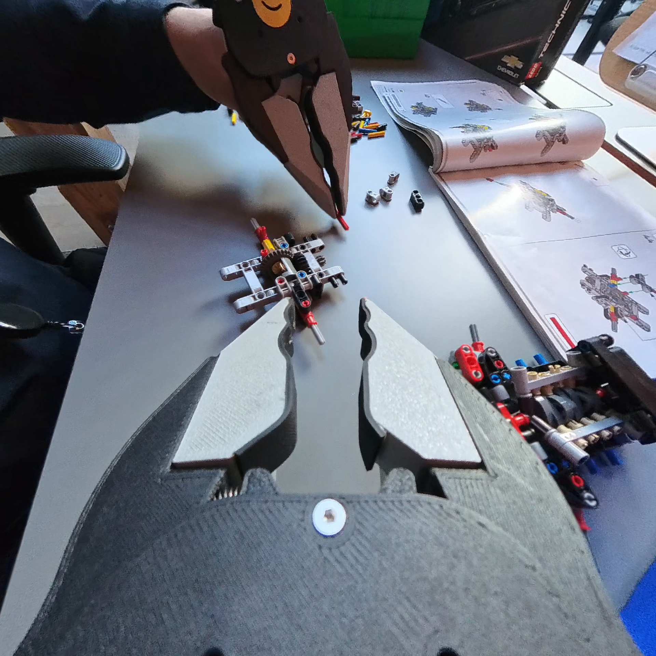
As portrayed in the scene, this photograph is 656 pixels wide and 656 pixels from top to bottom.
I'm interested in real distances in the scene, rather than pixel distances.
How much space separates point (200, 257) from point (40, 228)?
0.36 metres

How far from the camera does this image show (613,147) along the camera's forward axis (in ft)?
1.18

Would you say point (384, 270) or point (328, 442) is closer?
point (328, 442)

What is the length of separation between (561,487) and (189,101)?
39.3 centimetres

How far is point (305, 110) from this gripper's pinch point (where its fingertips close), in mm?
179

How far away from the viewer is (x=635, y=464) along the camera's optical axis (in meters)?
0.16

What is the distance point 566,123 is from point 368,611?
45.3cm

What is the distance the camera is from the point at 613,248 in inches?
9.95

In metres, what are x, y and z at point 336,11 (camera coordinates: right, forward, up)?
(0.014, 0.449, 0.517)

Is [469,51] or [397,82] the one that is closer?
[397,82]

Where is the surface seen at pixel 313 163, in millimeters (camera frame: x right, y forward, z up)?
(-12, 226, 135)

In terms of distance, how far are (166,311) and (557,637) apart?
0.24 meters

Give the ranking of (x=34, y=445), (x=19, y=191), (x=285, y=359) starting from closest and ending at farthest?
(x=285, y=359), (x=34, y=445), (x=19, y=191)

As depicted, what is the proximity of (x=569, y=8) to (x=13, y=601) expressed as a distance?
2.612 feet

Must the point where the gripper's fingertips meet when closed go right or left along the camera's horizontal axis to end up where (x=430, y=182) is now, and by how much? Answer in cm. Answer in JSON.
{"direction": "right", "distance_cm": 11.5}

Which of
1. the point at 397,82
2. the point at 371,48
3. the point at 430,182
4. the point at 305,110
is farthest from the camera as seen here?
the point at 371,48

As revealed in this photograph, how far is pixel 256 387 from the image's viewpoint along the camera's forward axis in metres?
0.08

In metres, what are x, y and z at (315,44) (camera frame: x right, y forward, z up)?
(-0.009, 0.196, 0.202)

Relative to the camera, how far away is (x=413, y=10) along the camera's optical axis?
1.482 feet

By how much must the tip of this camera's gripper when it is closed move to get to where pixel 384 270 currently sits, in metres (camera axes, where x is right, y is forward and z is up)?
(0.049, 0.085, 0.036)

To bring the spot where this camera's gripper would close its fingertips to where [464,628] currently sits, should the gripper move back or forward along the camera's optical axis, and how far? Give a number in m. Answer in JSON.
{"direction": "back", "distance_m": 0.114}

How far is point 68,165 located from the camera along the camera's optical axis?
322 millimetres

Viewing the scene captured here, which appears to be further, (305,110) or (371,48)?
(371,48)

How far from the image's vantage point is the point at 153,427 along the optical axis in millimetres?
70

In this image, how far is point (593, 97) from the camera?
44.3 cm

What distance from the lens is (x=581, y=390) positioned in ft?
0.51

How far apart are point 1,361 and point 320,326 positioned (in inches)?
8.32
